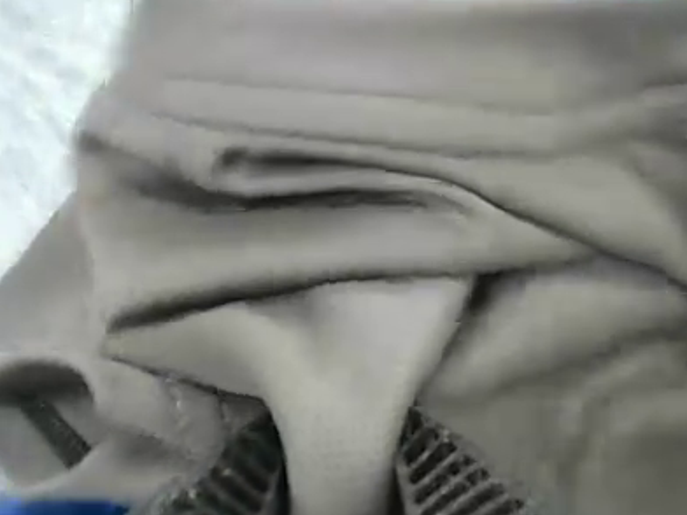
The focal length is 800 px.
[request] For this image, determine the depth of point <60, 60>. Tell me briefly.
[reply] 217 millimetres.
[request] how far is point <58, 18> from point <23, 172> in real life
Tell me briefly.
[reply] About 43 millimetres apart.
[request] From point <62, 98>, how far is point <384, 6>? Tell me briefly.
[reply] Best guess: 105 millimetres.
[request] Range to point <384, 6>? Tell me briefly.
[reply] 149 millimetres, roughly.
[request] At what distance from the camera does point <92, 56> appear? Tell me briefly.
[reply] That's 217 millimetres.
